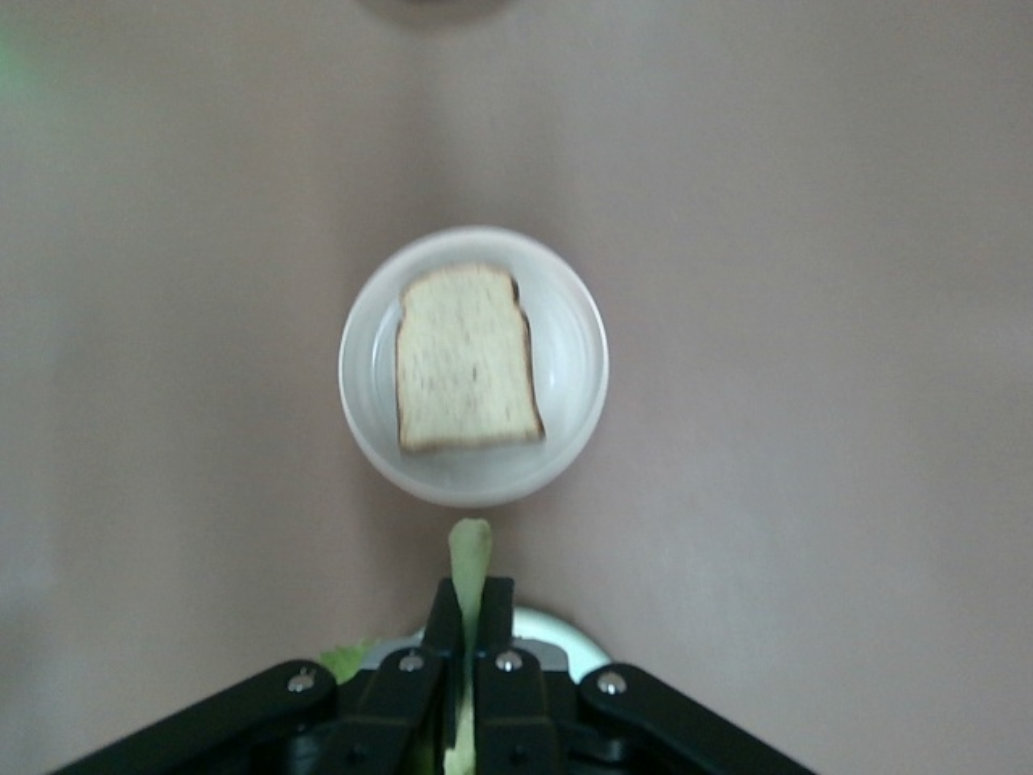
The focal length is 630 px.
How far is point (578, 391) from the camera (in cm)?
44.9
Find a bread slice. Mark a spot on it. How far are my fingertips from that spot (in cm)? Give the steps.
Where the fingertips would meet: pixel (479, 617), depth ~ 16.4 cm
Bread slice: pixel (464, 380), depth ~ 45.9 cm
Forward = object depth - fingertip depth = 45.9 - 16.4 = 29.5 cm
Right of the fingertips ~ -3.0 cm
Down from the fingertips ~ -6.7 cm
Total distance = sqrt(forward**2 + right**2 + down**2) = sqrt(29.5**2 + (-3.0)**2 + (-6.7)**2) = 30.4 cm
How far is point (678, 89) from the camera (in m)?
0.48
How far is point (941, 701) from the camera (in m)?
0.41
